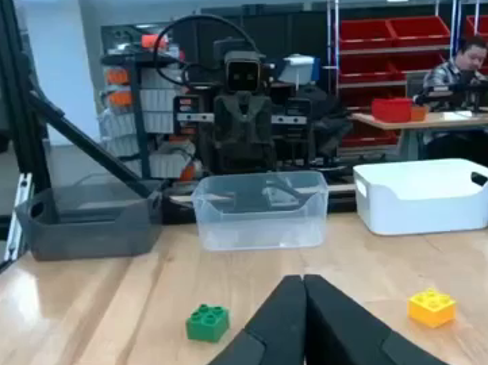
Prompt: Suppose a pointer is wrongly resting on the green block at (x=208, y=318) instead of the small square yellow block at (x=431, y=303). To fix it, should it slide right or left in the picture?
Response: right

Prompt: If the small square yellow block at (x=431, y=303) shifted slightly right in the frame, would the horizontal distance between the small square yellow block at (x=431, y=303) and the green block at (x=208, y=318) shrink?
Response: no

